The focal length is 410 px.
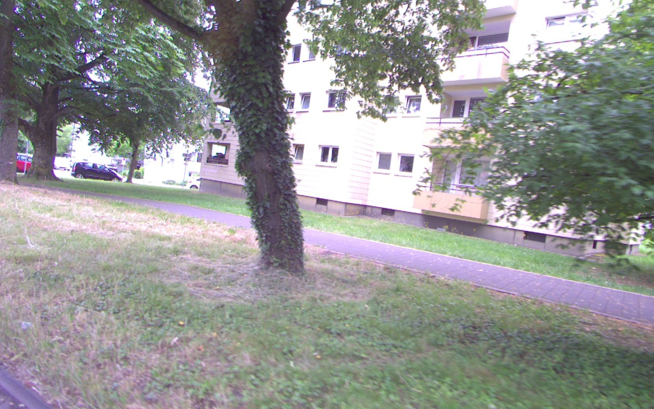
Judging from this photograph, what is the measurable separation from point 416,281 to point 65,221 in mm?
6833

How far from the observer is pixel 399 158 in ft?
63.2

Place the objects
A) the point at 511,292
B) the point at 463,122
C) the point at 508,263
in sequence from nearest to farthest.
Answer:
the point at 463,122 < the point at 511,292 < the point at 508,263

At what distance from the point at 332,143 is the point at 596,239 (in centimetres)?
1713

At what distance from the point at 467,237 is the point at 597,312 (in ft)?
32.2

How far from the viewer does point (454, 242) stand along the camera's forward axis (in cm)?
1309

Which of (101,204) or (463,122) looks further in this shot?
(101,204)

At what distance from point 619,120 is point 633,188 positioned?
442mm

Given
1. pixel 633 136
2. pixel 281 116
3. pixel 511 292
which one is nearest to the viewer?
pixel 633 136

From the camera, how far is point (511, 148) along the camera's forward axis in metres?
3.15

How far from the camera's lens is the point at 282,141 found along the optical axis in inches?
206

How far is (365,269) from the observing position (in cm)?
738

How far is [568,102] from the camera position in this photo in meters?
2.46

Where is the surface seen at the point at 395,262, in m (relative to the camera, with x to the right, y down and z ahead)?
(1.35, 1.10, 7.96)

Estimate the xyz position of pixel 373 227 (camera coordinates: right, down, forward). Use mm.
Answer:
(1799, 846, 15606)

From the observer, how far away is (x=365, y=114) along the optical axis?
9.53 metres

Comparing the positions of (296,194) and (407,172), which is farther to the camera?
(407,172)

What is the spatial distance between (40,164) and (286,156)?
21.3m

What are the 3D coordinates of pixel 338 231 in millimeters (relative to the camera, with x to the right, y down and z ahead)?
(349, 770, 12214)

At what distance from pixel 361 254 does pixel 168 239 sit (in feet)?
12.3

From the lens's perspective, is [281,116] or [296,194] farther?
[296,194]

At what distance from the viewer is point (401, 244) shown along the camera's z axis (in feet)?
35.7

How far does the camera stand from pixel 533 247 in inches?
582
